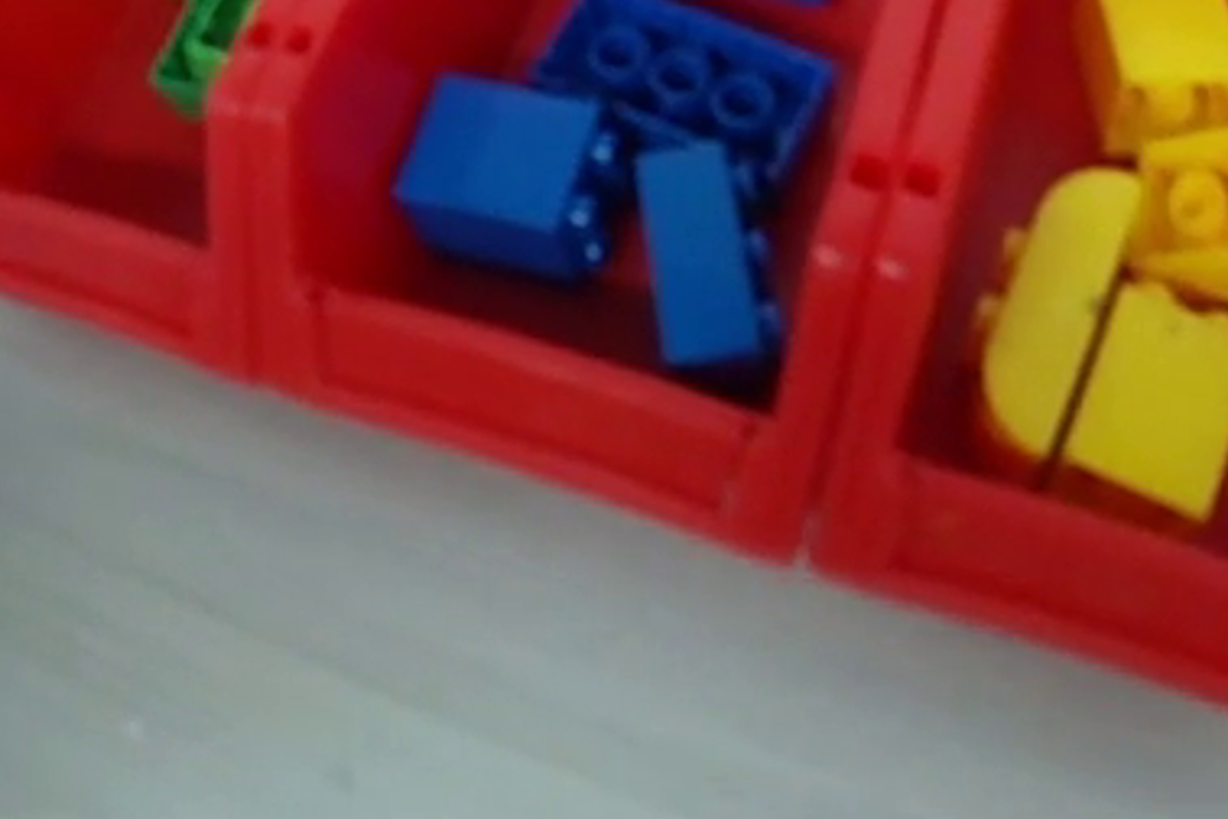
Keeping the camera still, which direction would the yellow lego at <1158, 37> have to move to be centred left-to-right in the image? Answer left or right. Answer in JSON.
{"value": "left"}
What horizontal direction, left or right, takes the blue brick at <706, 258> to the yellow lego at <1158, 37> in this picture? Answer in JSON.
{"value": "right"}
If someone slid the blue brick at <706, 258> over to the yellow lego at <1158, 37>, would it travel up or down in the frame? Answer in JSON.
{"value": "up"}
